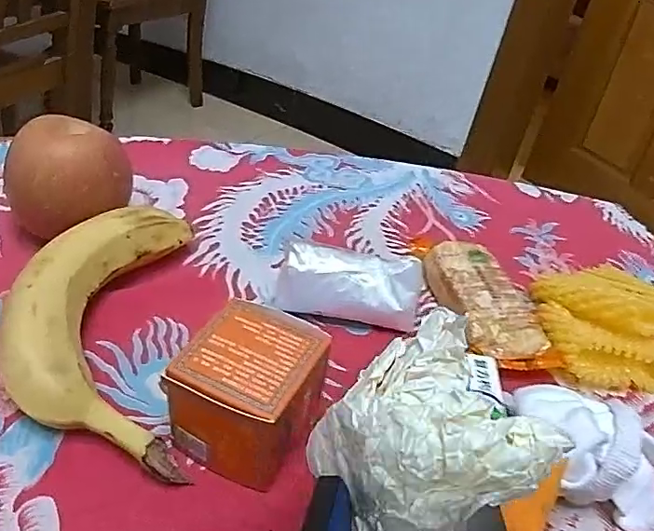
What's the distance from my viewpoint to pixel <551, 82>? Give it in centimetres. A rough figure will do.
167
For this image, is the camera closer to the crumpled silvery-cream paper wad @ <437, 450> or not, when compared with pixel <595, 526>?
yes
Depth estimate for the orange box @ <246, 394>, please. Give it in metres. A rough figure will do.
0.19
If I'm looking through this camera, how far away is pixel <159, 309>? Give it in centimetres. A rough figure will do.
28
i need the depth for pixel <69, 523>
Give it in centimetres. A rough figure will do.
18
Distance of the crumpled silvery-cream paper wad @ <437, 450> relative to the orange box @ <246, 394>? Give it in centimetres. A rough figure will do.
10
